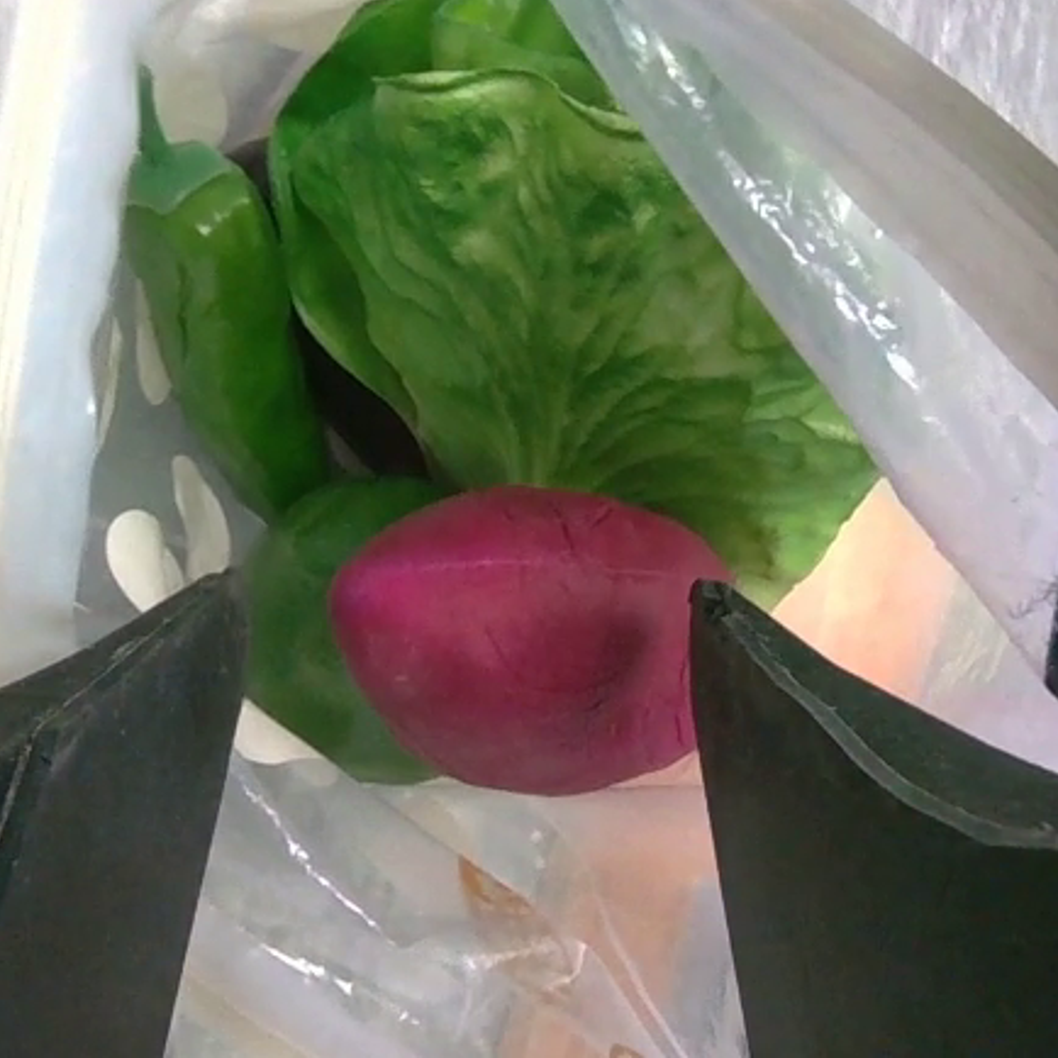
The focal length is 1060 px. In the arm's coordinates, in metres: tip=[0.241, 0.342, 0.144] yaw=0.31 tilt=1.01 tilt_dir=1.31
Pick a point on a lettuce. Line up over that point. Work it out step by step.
Lettuce: at (547, 303)
Where the gripper would land: (455, 599)
Error right in the image: about 0.022 m
Error up in the image: about 0.042 m
Image right, in the arm's axes = (cos(yaw), sin(yaw)) = (cos(0.31), sin(0.31)) = (0.952, 0.305)
Image up, in the arm's axes = (-sin(yaw), cos(yaw)) = (-0.305, 0.952)
Move = error right * image right + error up * image up = 0.022 * (0.952, 0.305) + 0.042 * (-0.305, 0.952) = (0.008, 0.047) m
Target = tip + move = (0.241, 0.342) + (0.008, 0.047) = (0.249, 0.389) m
Length of the move = sqrt(0.008^2 + 0.047^2) = 0.048 m
Lined up already (within 0.02 m)? 0.048 >= 0.02, so no
